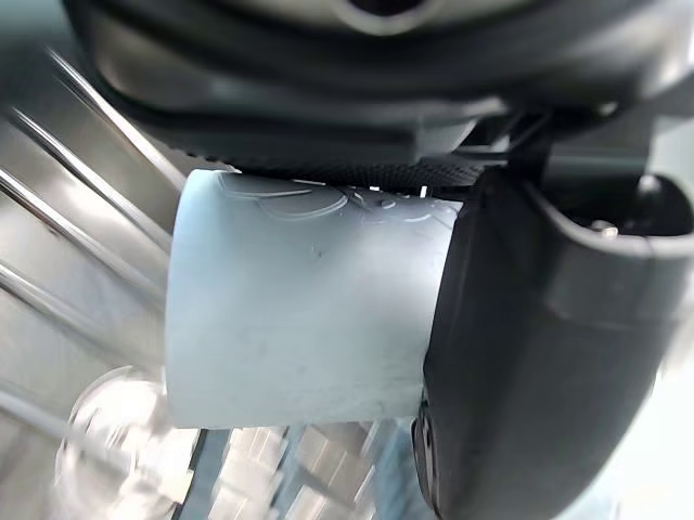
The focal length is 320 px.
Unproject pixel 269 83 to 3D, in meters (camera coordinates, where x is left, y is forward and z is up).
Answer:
(0.013, 0.046, 0.027)

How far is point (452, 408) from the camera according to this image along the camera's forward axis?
2.43 inches

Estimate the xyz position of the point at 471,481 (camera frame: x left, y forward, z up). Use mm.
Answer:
(-21, 61, -39)

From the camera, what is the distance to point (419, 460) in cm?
8.0

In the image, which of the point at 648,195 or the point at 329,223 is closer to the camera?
the point at 648,195

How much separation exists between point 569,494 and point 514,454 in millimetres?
14

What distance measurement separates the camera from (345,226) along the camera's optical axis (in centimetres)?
8.4

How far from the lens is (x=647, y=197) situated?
46 millimetres

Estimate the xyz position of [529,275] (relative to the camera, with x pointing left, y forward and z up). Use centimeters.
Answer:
(-2.3, 4.4, 0.0)

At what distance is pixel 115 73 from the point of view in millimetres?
46

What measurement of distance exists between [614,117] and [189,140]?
0.07 meters

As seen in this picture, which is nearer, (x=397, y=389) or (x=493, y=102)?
(x=493, y=102)

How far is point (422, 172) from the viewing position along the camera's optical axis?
0.251 ft

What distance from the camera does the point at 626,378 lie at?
4.5cm

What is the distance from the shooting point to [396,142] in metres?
0.06

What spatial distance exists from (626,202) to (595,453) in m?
0.04

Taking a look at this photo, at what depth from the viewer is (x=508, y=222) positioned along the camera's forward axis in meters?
0.05

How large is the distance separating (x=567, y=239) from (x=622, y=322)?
13 millimetres

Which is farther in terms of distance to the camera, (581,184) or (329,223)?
(329,223)

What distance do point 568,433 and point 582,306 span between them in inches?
0.91

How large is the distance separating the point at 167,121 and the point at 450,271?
2.20 inches
